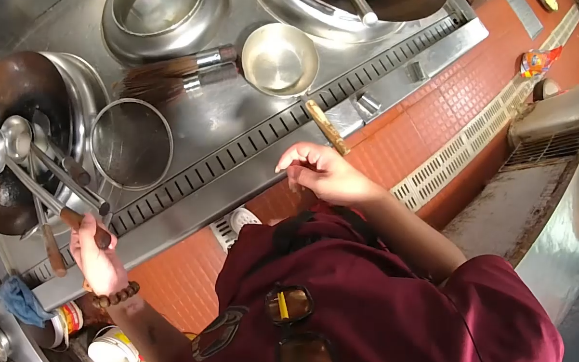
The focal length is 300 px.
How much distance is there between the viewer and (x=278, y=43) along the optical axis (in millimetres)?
674

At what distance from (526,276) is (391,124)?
1071 millimetres

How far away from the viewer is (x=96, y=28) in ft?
2.12

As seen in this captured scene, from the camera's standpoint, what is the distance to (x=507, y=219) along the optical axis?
0.98 m

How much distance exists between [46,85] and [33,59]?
0.09 m

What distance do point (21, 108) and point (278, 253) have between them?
2.651 ft

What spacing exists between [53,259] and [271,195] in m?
1.14

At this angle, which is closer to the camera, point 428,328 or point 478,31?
point 428,328

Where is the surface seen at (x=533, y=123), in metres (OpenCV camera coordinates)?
(1.660, -0.302, 1.464)

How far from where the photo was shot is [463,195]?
154.2cm

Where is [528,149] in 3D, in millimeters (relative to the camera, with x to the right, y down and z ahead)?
(1490, -125, 1387)

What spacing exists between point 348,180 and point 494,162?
1713 mm

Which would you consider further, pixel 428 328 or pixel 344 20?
pixel 344 20

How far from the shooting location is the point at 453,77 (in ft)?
5.35

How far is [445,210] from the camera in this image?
150.0cm

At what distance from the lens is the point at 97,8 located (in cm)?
63.2

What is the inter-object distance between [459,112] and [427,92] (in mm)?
293

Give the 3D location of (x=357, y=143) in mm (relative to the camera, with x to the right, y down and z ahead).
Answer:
(352, -189, 1484)

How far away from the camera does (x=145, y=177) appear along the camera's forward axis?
661mm

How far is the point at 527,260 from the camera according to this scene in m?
0.71
